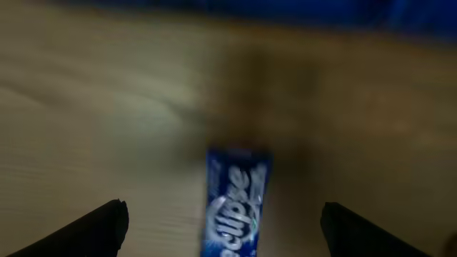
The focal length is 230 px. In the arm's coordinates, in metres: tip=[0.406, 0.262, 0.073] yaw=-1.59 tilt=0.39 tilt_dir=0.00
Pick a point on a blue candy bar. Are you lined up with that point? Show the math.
Blue candy bar: at (235, 210)
Going straight down, the gripper lands at: (229, 167)
Error right in the image ≈ 0.006 m
Error up in the image ≈ -0.028 m
Image right, in the arm's axes = (cos(yaw), sin(yaw)) = (cos(-1.59), sin(-1.59)) = (-0.019, -1.000)
Image up, in the arm's axes = (-sin(yaw), cos(yaw)) = (1.000, -0.019)
Move = error right × image right + error up × image up = 0.006 × (-0.019, -1.000) + (-0.028) × (1.000, -0.019) = (-0.028, -0.005) m
Target = tip + move = (0.406, 0.262) + (-0.028, -0.005) = (0.378, 0.257) m
Distance to move = √((-0.028)² + (-0.005)²) = 0.028 m
Lined up (within 0.02 m)? 0.028 ≥ 0.02, so no
